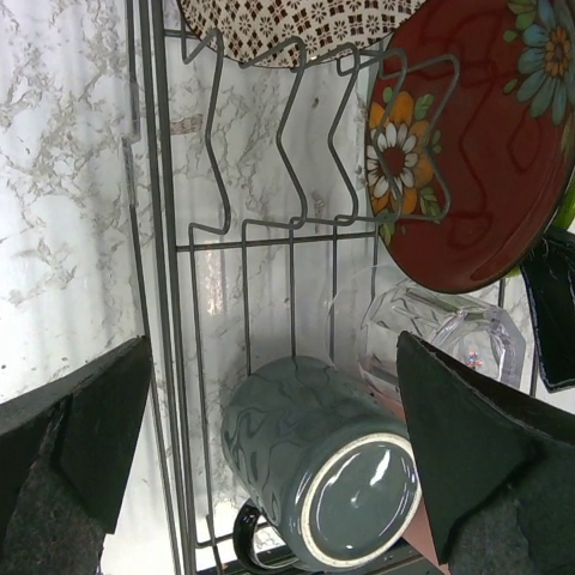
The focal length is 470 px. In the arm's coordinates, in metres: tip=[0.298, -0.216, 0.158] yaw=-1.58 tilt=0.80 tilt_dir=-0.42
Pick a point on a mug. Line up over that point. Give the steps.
Mug: at (320, 455)
Going straight down, the gripper lands at: (180, 284)
Gap right in the picture ≈ 0.040 m
Gap up in the picture ≈ -0.066 m
Picture right, in the arm's axes = (cos(yaw), sin(yaw)) = (cos(-1.58), sin(-1.58)) = (-0.009, -1.000)
Picture up, in the arm's axes = (-sin(yaw), cos(yaw)) = (1.000, -0.009)
Move = gap right × picture right + gap up × picture up = 0.040 × (-0.009, -1.000) + (-0.066) × (1.000, -0.009) = (-0.066, -0.039) m
Target = tip + move = (0.298, -0.216) + (-0.066, -0.039) = (0.232, -0.255) m
Length of the move = √((-0.066)² + (-0.039)²) = 0.077 m
Already lined up (within 0.02 m)? 0.077 ≥ 0.02, so no
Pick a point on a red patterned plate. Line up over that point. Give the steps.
Red patterned plate: at (503, 143)
Going straight down, the gripper lands at: (180, 284)
Gap right in the picture ≈ 0.137 m
Gap up in the picture ≈ 0.075 m
Picture right, in the arm's axes = (cos(yaw), sin(yaw)) = (cos(-1.58), sin(-1.58)) = (-0.009, -1.000)
Picture up, in the arm's axes = (-sin(yaw), cos(yaw)) = (1.000, -0.009)
Move = gap right × picture right + gap up × picture up = 0.137 × (-0.009, -1.000) + 0.075 × (1.000, -0.009) = (0.074, -0.138) m
Target = tip + move = (0.298, -0.216) + (0.074, -0.138) = (0.372, -0.354) m
Length of the move = √(0.074² + (-0.138)²) = 0.157 m
Already lined up (within 0.02 m)? 0.157 ≥ 0.02, so no
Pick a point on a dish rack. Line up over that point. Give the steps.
Dish rack: at (200, 503)
Going straight down, the gripper lands at: (180, 284)
Gap right in the picture ≈ 0.009 m
Gap up in the picture ≈ -0.153 m
Picture right, in the arm's axes = (cos(yaw), sin(yaw)) = (cos(-1.58), sin(-1.58)) = (-0.009, -1.000)
Picture up, in the arm's axes = (-sin(yaw), cos(yaw)) = (1.000, -0.009)
Move = gap right × picture right + gap up × picture up = 0.009 × (-0.009, -1.000) + (-0.153) × (1.000, -0.009) = (-0.153, -0.008) m
Target = tip + move = (0.298, -0.216) + (-0.153, -0.008) = (0.145, -0.224) m
Length of the move = √((-0.153)² + (-0.008)²) = 0.153 m
Already lined up (within 0.02 m)? 0.153 ≥ 0.02, so no
